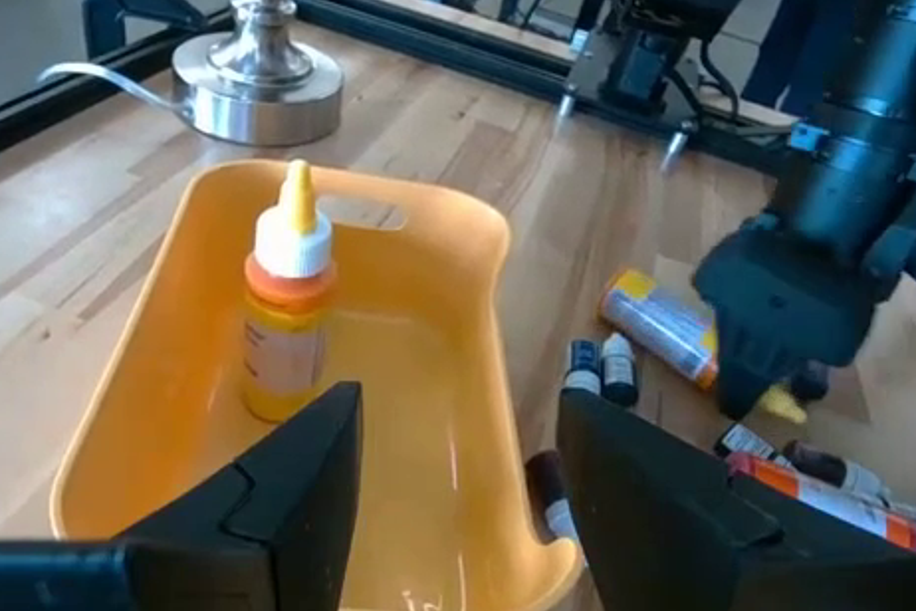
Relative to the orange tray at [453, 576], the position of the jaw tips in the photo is higher.
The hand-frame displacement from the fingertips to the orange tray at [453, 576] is 0.004 m to the right, 0.127 m down and 0.101 m forward.
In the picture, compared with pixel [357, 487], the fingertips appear higher.
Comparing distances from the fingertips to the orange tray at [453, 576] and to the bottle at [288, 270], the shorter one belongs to the bottle.
